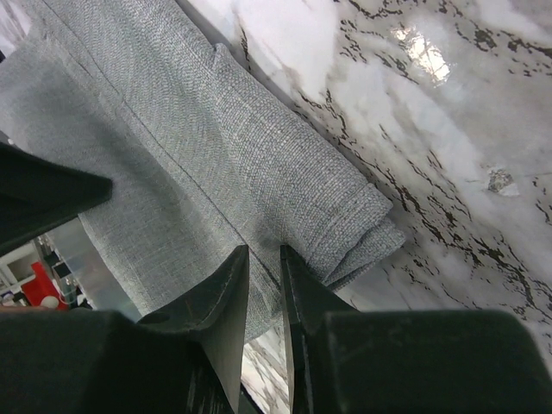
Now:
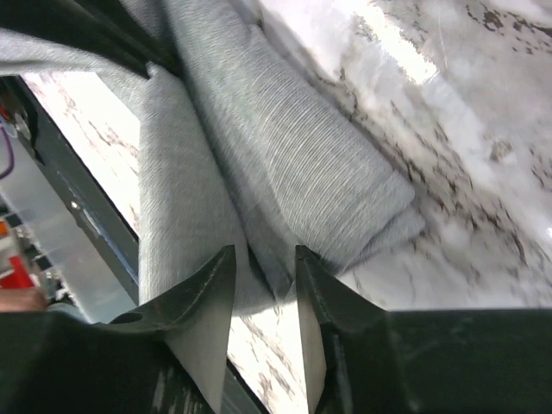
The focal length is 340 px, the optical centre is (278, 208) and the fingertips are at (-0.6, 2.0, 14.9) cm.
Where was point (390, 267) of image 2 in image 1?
[387, 297]
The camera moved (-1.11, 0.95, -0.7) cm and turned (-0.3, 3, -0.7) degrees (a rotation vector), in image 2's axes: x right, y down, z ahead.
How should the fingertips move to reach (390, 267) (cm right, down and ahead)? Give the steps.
Match in image 1: (387, 297)
Lens distortion: small
Corrected for the turn = (387, 297) rotated by (0.3, -3, 0.7) degrees = (366, 295)
Shift in y = 295 - 267 = 28 px
Pixels from centre = 295 - 208 = 87 px
Depth = (focal length × move down - pixels from centre × move ahead) / shift = (340 × 0.95 - 87 × (-0.7)) / 28 = (323 - (-60.9)) / 28 = 383.9 / 28 = 13.7 cm
Right of the camera = (x - centre x) × depth / focal length = (390 - 278) × 13.7 / 340 = 4.5 cm
Down from the camera = (y - centre y) × depth / focal length = (267 - 208) × 13.7 / 340 = 2.4 cm
Offset = (right, down, depth) - fingertips = (4.5, 2.4, 13.7) - (-0.6, 2.0, 14.9) = (5.1, 0.4, -1.2) cm
Between the fingers? no
